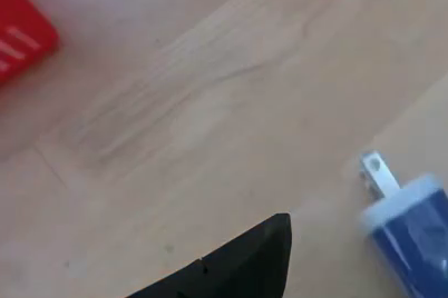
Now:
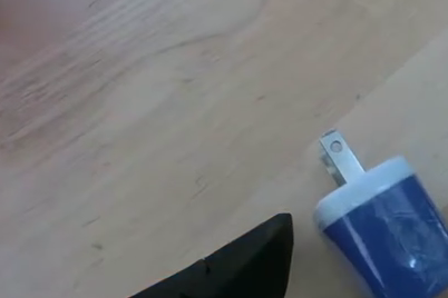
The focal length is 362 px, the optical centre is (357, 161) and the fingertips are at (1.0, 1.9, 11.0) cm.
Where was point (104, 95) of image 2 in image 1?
[172, 117]
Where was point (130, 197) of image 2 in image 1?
[196, 206]
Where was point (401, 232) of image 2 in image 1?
[432, 239]
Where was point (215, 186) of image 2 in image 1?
[267, 197]
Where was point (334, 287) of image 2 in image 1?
[373, 285]
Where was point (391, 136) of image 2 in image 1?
[420, 154]
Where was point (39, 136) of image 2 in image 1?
[120, 153]
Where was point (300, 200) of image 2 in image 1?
[342, 211]
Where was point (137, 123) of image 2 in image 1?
[200, 142]
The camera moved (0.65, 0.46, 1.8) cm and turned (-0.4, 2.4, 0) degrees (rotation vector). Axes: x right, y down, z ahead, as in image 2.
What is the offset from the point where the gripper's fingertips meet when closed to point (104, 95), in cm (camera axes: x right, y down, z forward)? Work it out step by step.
Match in image 1: (172, 117)
Lens distortion: small
With the camera's turn undone = (172, 117) rotated by (0.4, -2.4, 0) degrees = (152, 113)
Disparity in x = 152 - 104 = 48 px
Pixels from centre = 152 - 357 = -205 px
Depth = (focal length × move right - pixels from centre × move ahead) / disparity = (362 × 0.65 - (-205) × 1.8) / 48 = (235.3 - (-369)) / 48 = 604.3 / 48 = 12.6 cm
Right of the camera = (x - centre x) × depth / focal length = (104 - 357) × 12.6 / 362 = -8.8 cm
Down from the camera = (y - centre y) × depth / focal length = (95 - 161) × 12.6 / 362 = -2.3 cm
From the fingertips = (right, down, depth) - fingertips = (-8.8, -2.3, 12.6) - (1.0, 1.9, 11.0) = (-9.8, -4.2, 1.6) cm
Between the fingers? no
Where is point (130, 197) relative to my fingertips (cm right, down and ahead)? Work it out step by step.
Match in image 1: (196, 206)
Lens distortion: small
With the camera's turn undone = (196, 206) rotated by (0.4, -2.4, 0) degrees = (178, 204)
Disparity in x = 178 - 130 = 48 px
Pixels from centre = 178 - 357 = -179 px
Depth = (focal length × move right - pixels from centre × move ahead) / disparity = (362 × 0.65 - (-179) × 1.8) / 48 = (235.3 - (-322.2)) / 48 = 557.5 / 48 = 11.6 cm
Right of the camera = (x - centre x) × depth / focal length = (130 - 357) × 11.6 / 362 = -7.3 cm
Down from the camera = (y - centre y) × depth / focal length = (197 - 161) × 11.6 / 362 = 1.2 cm
From the fingertips = (right, down, depth) - fingertips = (-7.3, 1.2, 11.6) - (1.0, 1.9, 11.0) = (-8.3, -0.7, 0.6) cm
Between the fingers? no
